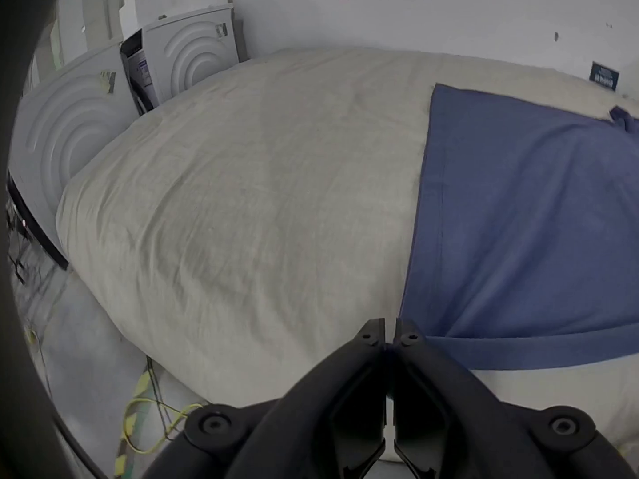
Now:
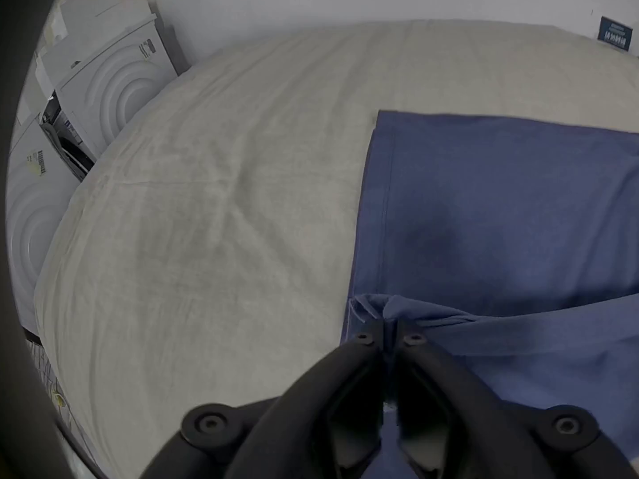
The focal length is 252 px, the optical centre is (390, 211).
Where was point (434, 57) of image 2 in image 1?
[462, 72]
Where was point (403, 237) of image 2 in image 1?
[455, 120]
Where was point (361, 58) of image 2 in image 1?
[414, 66]
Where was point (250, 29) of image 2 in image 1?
[312, 39]
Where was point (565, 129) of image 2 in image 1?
[539, 107]
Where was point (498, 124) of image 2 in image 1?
[500, 99]
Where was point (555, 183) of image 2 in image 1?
[529, 120]
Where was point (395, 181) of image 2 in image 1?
[448, 106]
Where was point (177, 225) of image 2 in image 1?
[305, 111]
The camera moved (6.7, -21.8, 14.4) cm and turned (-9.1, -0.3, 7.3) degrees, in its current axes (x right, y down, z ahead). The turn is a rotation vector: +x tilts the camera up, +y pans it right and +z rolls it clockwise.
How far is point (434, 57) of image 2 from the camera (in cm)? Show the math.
In image 1: (462, 72)
Lens distortion: too large to triangulate
Estimated depth ≈ 38.1 cm
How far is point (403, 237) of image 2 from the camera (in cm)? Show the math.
In image 1: (455, 120)
Lens distortion: too large to triangulate
Estimated depth ≈ 17.8 cm
